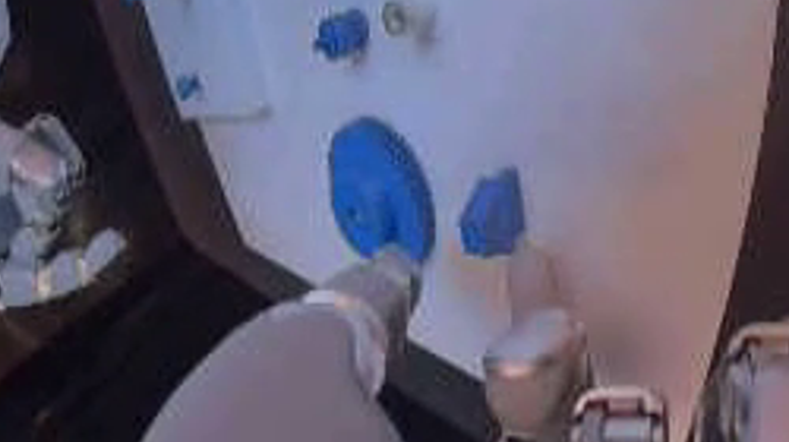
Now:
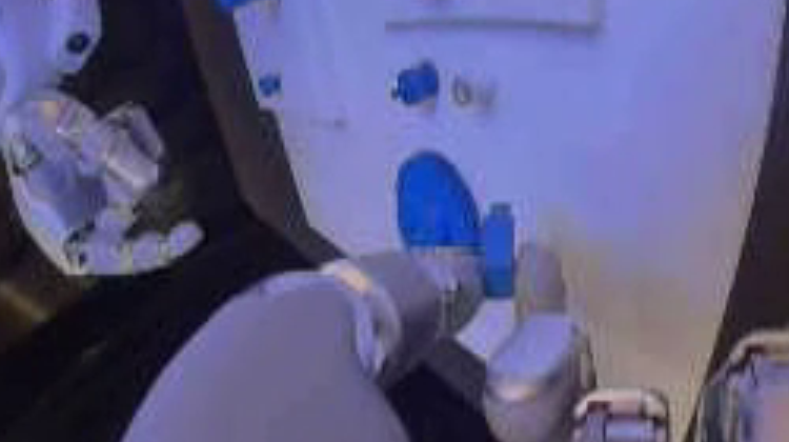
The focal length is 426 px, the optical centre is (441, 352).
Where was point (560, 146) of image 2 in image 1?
[519, 65]
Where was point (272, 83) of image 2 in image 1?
[191, 83]
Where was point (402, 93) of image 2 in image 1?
[325, 45]
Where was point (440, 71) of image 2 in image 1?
[368, 12]
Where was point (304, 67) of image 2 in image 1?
[223, 57]
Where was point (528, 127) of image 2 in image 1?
[478, 51]
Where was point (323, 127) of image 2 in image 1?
[248, 123]
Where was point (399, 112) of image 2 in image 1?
[324, 74]
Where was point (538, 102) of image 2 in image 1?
[488, 16]
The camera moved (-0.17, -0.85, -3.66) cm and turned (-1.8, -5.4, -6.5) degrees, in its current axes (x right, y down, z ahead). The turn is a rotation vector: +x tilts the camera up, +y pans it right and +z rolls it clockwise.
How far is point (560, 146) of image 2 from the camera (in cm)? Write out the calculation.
Same point in image 1: (519, 65)
Lens distortion: too large to triangulate
Depth by eye: about 14.9 cm
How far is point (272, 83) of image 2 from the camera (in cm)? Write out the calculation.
Same point in image 1: (191, 83)
Lens distortion: too large to triangulate
Depth by eye: about 28.6 cm
